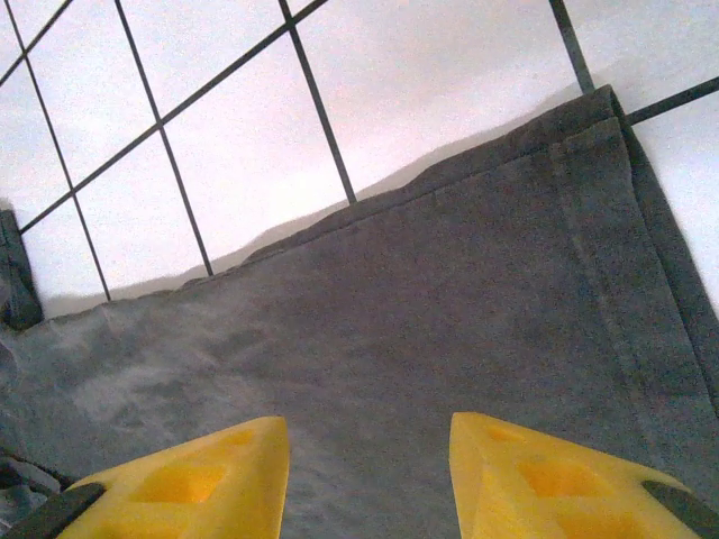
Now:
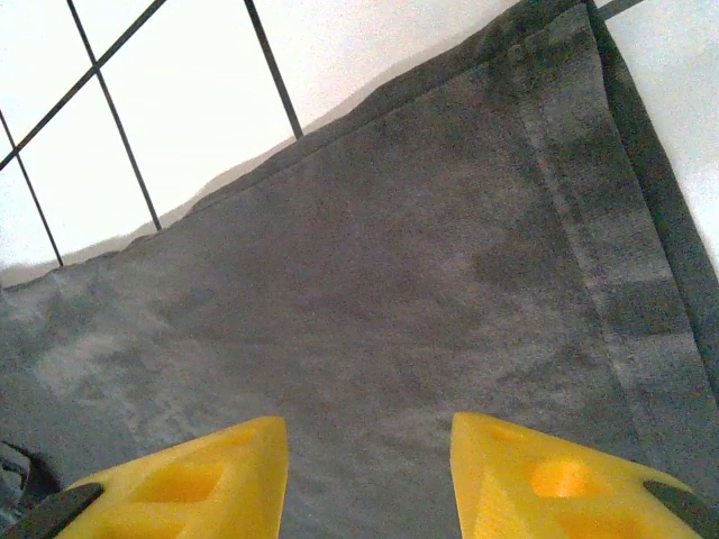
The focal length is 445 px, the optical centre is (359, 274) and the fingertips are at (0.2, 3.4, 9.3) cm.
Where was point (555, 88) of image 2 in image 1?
[590, 182]
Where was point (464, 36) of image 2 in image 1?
[507, 129]
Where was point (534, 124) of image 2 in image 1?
[570, 209]
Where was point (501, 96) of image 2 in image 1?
[542, 184]
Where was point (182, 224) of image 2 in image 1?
[238, 271]
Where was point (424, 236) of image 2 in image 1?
[466, 296]
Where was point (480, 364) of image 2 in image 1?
[514, 412]
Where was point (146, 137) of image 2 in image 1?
[204, 191]
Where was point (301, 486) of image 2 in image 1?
[336, 518]
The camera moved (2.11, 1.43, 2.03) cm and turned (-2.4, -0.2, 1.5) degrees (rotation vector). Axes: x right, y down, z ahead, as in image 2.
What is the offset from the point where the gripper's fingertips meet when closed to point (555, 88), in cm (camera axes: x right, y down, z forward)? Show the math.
Match in image 1: (590, 182)
Lens distortion: small
Corrected for the turn = (590, 182) rotated by (2.4, 0.2, -1.5) degrees = (592, 156)
Parallax in y = 156 - 88 = 68 px
Pixels from centre = 156 - 274 = -118 px
Depth = (focal length · move down - pixels from centre · move ahead) / parallax = (445 · 1.43 - (-118) · 2.03) / 68 = (636.35 - (-239.54)) / 68 = 875.89 / 68 = 12.9 cm
Right of the camera ≈ 5.8 cm
Down from the camera ≈ -5.5 cm
Offset = (right, down, depth) - fingertips = (5.8, -5.5, 12.9) - (0.2, 3.4, 9.3) = (5.6, -8.9, 3.6) cm
Between the fingers? no
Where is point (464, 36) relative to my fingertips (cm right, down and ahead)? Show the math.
Match in image 1: (507, 129)
Lens distortion: small
Corrected for the turn = (507, 129) rotated by (2.4, 0.2, -1.5) degrees = (507, 104)
Parallax in y = 104 - 36 = 68 px
Pixels from centre = 104 - 274 = -170 px
Depth = (focal length · move down - pixels from centre · move ahead) / parallax = (445 · 1.43 - (-170) · 2.03) / 68 = (636.35 - (-345.1)) / 68 = 981.45 / 68 = 14.4 cm
Right of the camera = (x - centre x) · depth / focal length = (464 - 359) · 14.4 / 445 = 3.4 cm
Down from the camera = (y - centre y) · depth / focal length = (36 - 274) · 14.4 / 445 = -7.7 cm
Offset = (right, down, depth) - fingertips = (3.4, -7.7, 14.4) - (0.2, 3.4, 9.3) = (3.2, -11.1, 5.1) cm
Between the fingers? no
